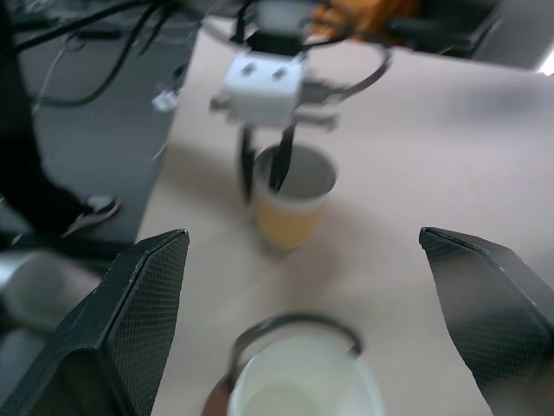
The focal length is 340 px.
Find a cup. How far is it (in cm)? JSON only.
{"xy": [287, 212], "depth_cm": 28.7}
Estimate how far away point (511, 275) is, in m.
0.067
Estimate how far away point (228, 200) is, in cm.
35.9
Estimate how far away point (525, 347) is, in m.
0.062
